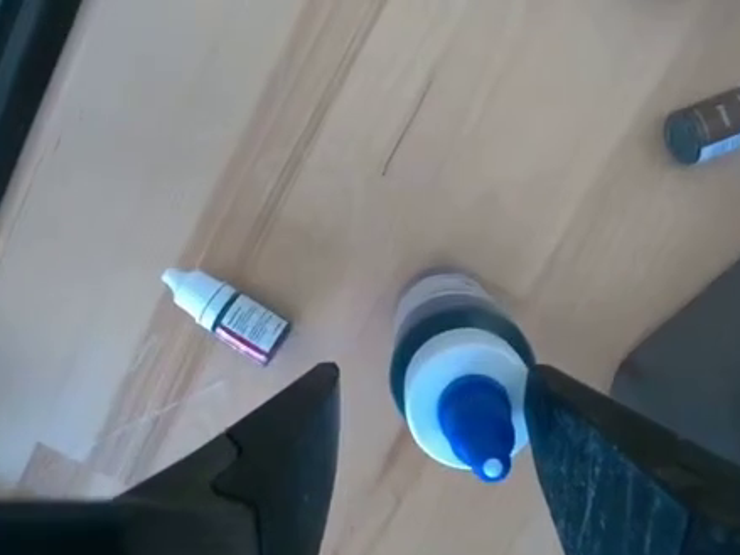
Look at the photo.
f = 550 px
<question>If something were placed exactly halfway between the bottle at pixel <718, 125> and the white cap at pixel <203, 292>, would it appear to the right of the bottle at pixel <718, 125>?</question>
<answer>No</answer>
<question>Compared with the bottle at pixel <718, 125>, does the white cap at pixel <203, 292> have more room between it and the photo's top edge?</question>
<answer>Yes</answer>
<question>Would panning the wrist camera slightly left bring the bottle at pixel <718, 125> nearer the image centre?</question>
<answer>No</answer>
<question>If each object's y is its pixel distance from the top edge of the image, which is nearer zero, the white cap at pixel <203, 292> or the bottle at pixel <718, 125>?</question>
<answer>The bottle</answer>
